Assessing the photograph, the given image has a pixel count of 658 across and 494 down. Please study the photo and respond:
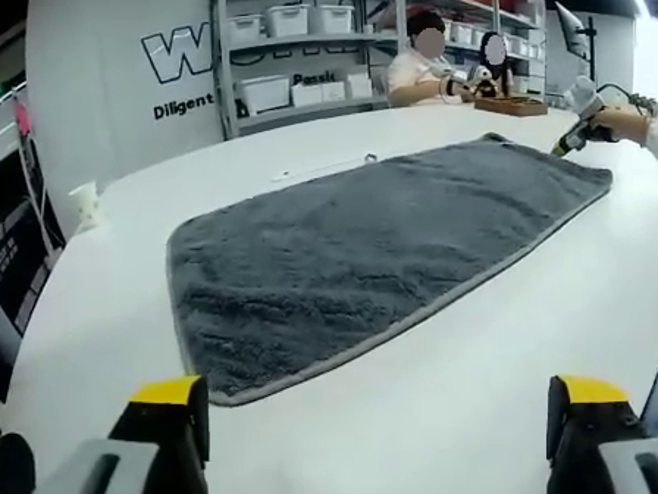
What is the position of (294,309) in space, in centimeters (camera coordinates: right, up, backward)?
(-2.7, -4.8, -23.5)

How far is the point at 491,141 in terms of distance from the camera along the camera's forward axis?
618mm

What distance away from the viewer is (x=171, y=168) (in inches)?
32.10

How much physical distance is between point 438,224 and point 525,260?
104mm

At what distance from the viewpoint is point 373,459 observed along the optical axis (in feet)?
0.437

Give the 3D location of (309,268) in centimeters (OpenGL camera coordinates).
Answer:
(-1.8, -1.9, -28.3)

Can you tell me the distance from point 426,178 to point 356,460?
1.312ft

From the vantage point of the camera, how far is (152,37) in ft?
5.918

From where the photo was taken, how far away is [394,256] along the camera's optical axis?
0.281m

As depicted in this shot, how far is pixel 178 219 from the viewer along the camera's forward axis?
0.450 meters

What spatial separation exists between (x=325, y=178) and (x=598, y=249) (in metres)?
0.404

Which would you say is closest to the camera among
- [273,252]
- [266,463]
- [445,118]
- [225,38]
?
[266,463]

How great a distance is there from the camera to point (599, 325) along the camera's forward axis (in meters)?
0.166

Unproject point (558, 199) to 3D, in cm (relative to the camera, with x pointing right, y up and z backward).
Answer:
(31.7, 6.8, -34.1)

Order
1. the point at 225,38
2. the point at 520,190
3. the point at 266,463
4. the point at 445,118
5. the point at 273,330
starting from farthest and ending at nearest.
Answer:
the point at 225,38, the point at 445,118, the point at 520,190, the point at 273,330, the point at 266,463

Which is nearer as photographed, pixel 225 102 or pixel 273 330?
pixel 273 330

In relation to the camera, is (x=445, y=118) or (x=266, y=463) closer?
(x=266, y=463)

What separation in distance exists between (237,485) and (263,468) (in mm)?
20

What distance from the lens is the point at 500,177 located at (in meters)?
0.423

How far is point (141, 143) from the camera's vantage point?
214.8cm

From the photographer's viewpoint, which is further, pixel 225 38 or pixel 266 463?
pixel 225 38

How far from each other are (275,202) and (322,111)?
8.385 ft

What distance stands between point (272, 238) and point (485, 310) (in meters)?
0.228
